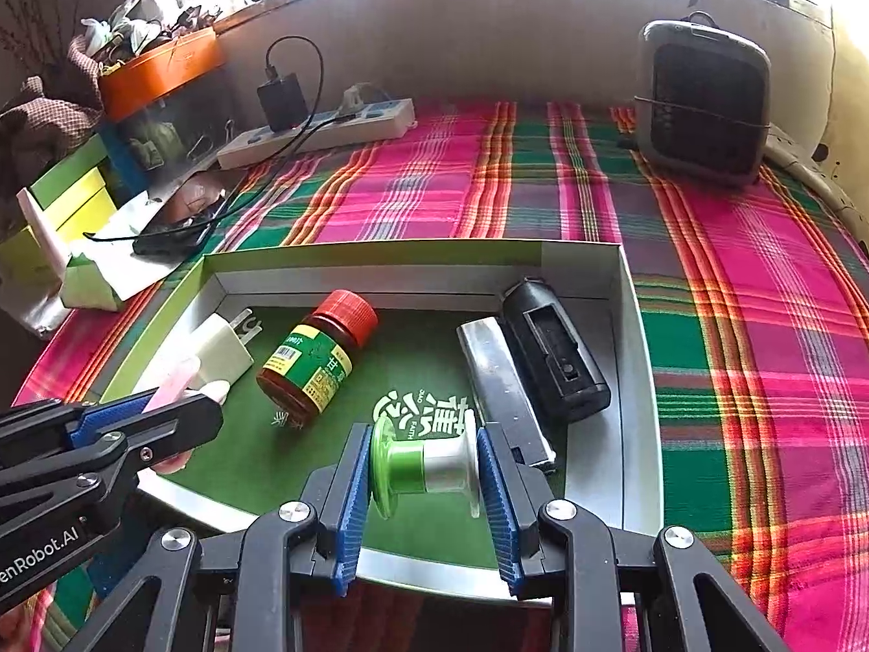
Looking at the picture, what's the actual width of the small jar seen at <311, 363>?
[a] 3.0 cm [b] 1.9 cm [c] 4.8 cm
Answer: a
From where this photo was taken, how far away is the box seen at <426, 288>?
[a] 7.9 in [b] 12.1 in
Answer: a
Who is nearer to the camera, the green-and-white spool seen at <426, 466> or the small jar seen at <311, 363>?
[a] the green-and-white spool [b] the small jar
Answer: a
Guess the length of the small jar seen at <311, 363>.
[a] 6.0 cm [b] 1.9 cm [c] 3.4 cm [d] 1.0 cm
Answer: a
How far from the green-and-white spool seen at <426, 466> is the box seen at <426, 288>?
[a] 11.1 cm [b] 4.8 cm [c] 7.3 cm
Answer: a
